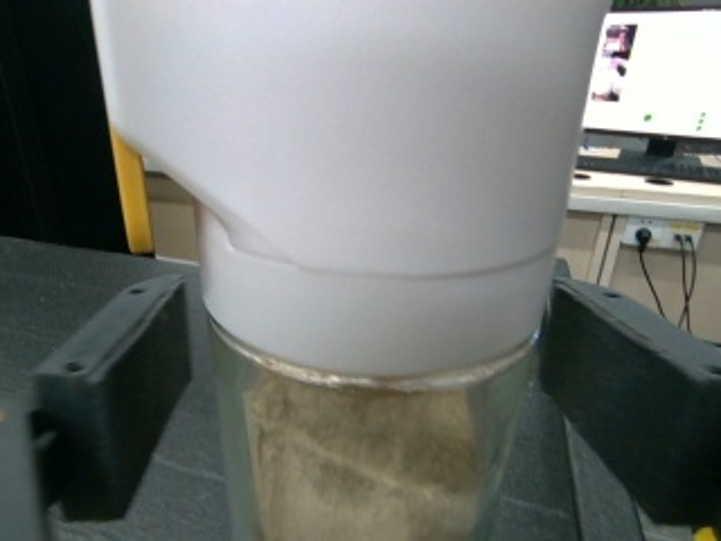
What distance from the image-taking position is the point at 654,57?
1.683m

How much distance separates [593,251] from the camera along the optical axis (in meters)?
1.475

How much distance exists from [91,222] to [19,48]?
464 millimetres

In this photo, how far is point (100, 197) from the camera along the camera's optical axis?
134.1 cm

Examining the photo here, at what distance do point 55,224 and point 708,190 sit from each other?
1.828 meters

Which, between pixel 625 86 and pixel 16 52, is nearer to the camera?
pixel 16 52

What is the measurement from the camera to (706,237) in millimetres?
1425

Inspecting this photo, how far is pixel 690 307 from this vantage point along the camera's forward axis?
1504 millimetres

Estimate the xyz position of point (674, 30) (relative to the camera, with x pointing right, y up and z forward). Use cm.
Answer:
(99.9, 76.8, 164.9)

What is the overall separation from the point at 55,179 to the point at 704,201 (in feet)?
5.731

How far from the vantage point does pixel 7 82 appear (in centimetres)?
107.8

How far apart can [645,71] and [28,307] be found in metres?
1.959

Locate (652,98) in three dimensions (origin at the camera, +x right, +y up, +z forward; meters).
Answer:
(0.972, 0.578, 1.720)

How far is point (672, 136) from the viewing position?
1.743 metres

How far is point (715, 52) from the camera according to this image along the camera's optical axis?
5.394ft

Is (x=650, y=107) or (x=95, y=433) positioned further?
(x=650, y=107)
